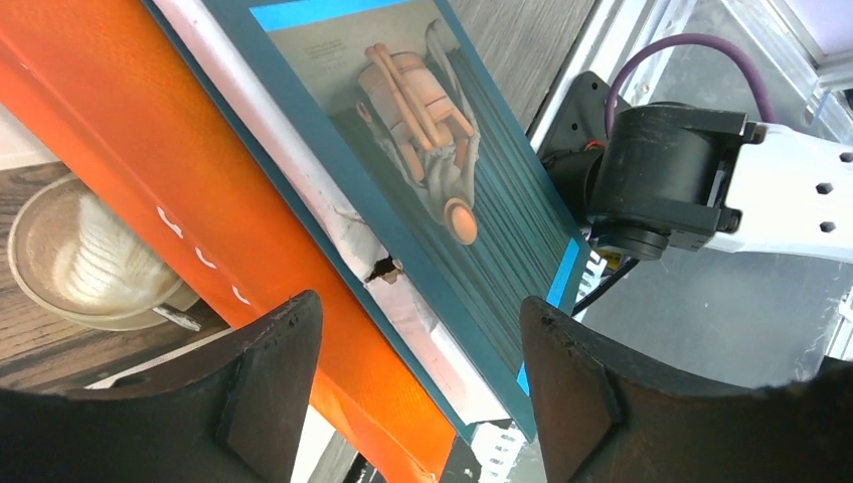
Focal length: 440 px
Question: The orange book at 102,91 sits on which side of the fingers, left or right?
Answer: left

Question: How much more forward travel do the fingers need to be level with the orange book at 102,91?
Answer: about 5.7 cm

